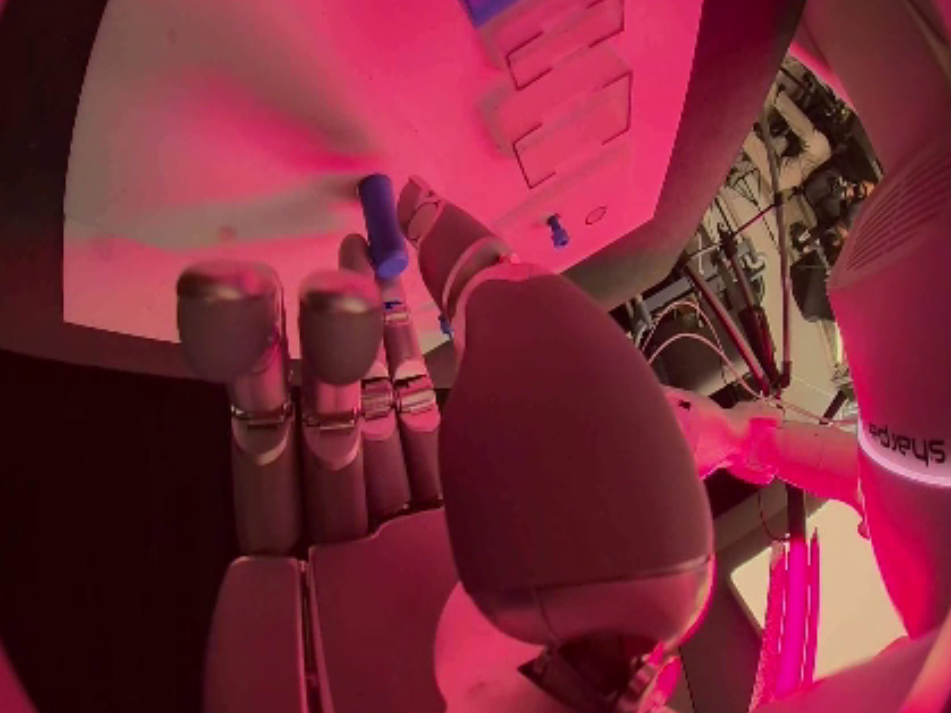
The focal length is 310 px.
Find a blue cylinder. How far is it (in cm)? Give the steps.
Pixel: (380, 205)
Endpoints: (371, 175), (393, 275)
Size in pixels = sqrt((393 - 371)^2 + (275 - 175)^2) = 102 px
Actual size: about 4.1 cm
Distance from the camera = focal length * actual size / size in pixels = 310 * 4.1 / 102 = 12.5 cm
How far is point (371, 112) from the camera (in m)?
0.110
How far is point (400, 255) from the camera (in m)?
0.121
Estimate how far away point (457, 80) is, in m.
0.115
